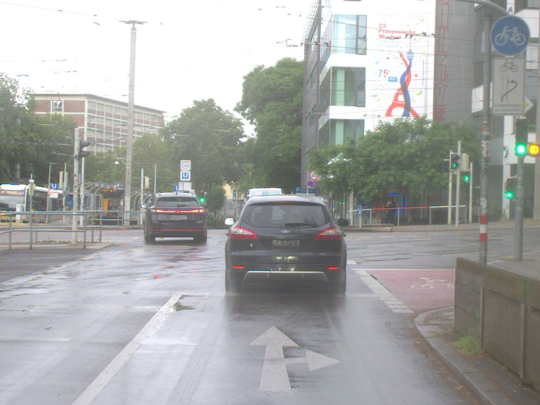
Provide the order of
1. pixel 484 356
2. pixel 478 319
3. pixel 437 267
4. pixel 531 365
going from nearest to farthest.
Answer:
pixel 531 365 < pixel 484 356 < pixel 478 319 < pixel 437 267

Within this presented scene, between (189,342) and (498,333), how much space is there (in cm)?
302

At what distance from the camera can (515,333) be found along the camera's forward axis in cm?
1098

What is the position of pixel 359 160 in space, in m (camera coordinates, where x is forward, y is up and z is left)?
(77.44, 2.35, -5.10)

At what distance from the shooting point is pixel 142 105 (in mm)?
74840

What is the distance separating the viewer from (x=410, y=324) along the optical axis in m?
15.3

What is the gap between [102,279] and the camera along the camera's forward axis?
866 inches

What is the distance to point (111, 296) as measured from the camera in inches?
751

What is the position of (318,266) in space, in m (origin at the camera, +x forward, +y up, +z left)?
(19.07, -0.89, -0.68)

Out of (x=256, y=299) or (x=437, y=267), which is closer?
(x=256, y=299)

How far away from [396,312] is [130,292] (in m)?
4.40

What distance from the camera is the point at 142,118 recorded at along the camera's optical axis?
7491cm

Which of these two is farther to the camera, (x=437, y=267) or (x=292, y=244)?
(x=437, y=267)

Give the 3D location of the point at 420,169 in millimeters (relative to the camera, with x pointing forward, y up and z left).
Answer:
(73983, 1784, -8191)

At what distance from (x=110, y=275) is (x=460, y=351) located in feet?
40.0

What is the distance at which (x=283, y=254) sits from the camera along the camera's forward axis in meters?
19.0

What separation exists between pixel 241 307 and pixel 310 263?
2.20 meters

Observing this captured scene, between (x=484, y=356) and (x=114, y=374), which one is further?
(x=484, y=356)

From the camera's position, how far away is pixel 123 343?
13.0m

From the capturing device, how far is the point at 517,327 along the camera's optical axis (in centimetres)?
1094

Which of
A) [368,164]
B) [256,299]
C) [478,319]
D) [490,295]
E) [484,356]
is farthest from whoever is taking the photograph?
[368,164]

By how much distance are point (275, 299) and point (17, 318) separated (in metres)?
4.30

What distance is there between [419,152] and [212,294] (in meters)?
54.7
